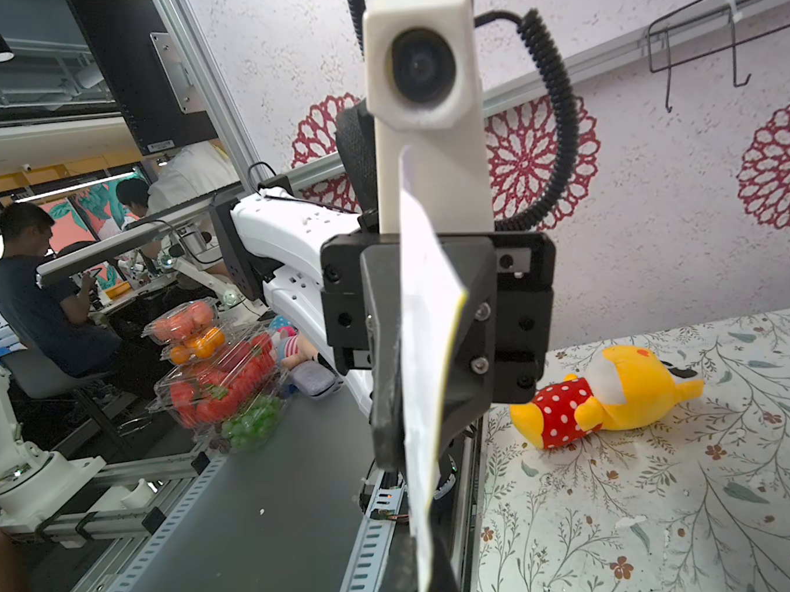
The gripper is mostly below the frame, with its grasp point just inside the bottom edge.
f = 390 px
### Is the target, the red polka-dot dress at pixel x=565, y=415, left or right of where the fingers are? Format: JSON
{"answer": "right"}

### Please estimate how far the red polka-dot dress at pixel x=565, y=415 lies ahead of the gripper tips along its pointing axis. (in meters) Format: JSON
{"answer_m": 0.303}

